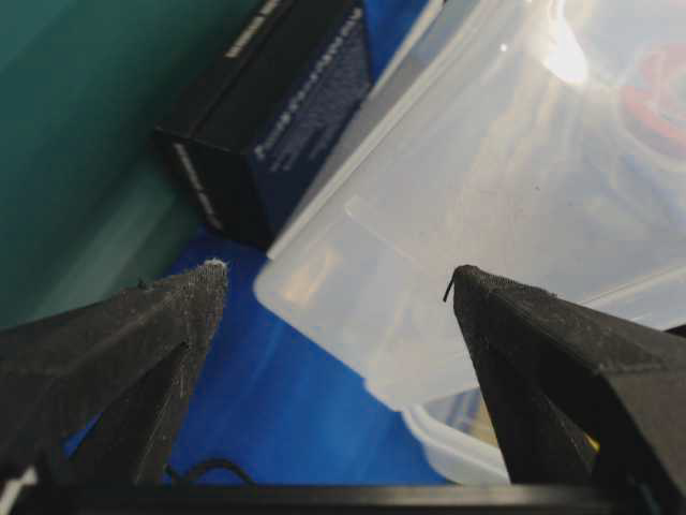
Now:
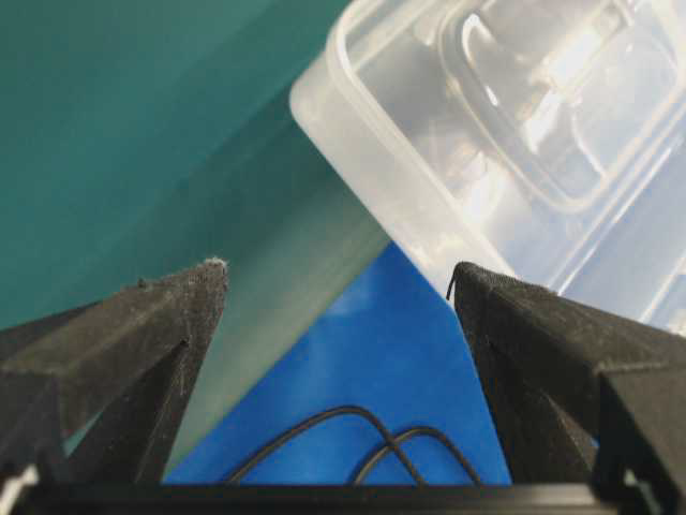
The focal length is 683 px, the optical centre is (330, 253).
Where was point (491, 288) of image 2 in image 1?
on the gripper
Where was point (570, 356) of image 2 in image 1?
on the gripper
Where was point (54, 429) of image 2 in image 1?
on the gripper
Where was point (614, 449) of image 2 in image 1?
on the gripper
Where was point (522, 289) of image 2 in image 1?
on the gripper
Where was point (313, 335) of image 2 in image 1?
hidden
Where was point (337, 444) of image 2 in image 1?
hidden
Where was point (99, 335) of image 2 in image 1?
on the gripper
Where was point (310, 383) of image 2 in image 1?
hidden
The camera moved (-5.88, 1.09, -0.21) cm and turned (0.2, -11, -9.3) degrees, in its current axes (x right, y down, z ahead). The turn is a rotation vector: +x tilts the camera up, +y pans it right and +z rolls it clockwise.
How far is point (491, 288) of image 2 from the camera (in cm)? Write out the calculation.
Same point in image 1: it moves with the camera, so can't triangulate
Depth: about 13.8 cm
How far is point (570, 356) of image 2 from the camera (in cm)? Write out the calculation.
Same point in image 1: it moves with the camera, so can't triangulate
Depth: about 10.0 cm
